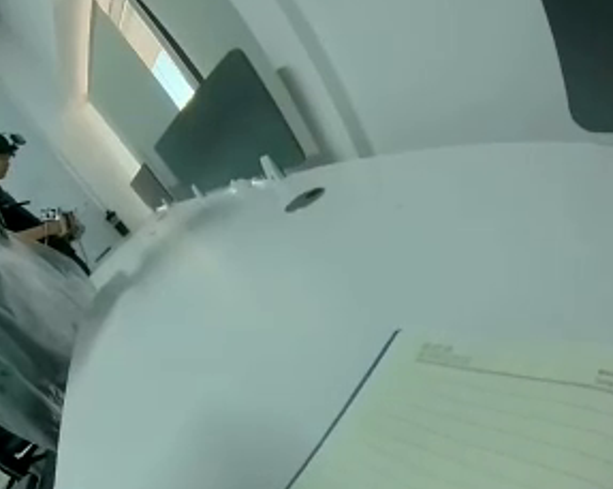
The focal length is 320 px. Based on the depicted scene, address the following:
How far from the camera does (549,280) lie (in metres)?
0.180

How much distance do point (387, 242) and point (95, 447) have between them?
357 millimetres

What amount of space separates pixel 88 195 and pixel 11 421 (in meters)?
2.189

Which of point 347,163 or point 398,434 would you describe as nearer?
point 398,434

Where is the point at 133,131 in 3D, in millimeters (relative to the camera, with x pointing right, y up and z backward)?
(-1080, 789, -1968)

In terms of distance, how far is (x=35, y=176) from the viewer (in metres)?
2.029

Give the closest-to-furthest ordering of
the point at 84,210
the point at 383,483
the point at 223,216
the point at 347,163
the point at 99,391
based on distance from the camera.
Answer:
the point at 383,483 < the point at 99,391 < the point at 347,163 < the point at 223,216 < the point at 84,210

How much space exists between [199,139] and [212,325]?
2.263 ft

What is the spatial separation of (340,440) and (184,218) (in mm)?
988

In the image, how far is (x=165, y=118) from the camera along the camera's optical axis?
1.557 meters

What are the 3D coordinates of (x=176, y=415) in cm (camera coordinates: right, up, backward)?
(-11.0, -14.0, -22.9)

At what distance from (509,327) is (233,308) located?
25.9cm

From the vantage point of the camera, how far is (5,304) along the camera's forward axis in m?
0.503

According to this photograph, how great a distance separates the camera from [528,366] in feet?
0.468

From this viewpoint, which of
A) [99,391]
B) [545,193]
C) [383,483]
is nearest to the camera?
[383,483]

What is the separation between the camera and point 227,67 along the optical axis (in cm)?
59.1

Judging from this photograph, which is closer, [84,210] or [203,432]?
[203,432]

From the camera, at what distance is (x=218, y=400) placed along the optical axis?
0.222 meters

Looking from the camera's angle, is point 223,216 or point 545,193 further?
point 223,216

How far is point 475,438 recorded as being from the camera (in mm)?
124

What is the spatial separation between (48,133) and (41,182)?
37.8 cm

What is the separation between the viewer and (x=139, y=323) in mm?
459

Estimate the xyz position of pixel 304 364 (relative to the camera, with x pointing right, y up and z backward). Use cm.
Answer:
(0.0, -8.3, -21.6)
